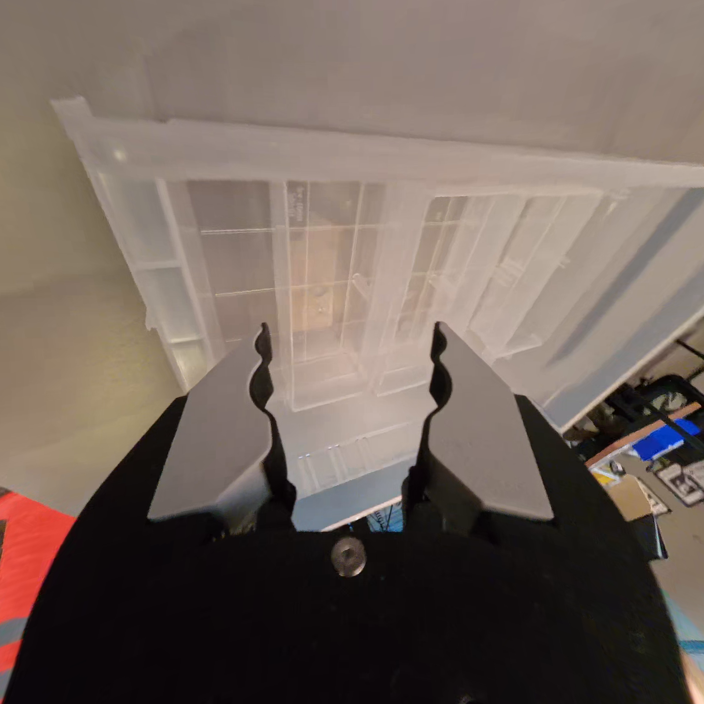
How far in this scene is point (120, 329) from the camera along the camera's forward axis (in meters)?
0.154

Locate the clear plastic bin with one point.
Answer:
(266, 140)

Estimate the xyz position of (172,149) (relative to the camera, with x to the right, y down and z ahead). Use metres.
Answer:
(-0.034, -0.038, 0.056)

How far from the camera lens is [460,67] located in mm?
132

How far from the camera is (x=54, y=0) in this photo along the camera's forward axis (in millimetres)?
83

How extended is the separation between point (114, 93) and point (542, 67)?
0.186m

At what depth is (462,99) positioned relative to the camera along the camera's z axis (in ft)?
0.463

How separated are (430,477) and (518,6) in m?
0.191

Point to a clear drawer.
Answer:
[323,304]

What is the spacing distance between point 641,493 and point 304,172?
2698 mm

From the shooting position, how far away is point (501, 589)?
4.6cm

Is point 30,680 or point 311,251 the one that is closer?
point 30,680

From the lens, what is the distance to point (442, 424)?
8.0 centimetres

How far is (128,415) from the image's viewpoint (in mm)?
196

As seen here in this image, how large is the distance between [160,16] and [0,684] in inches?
69.57

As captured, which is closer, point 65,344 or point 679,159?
point 65,344

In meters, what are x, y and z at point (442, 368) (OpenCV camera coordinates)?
(0.031, 0.006, 0.101)

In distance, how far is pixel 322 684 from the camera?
37 mm
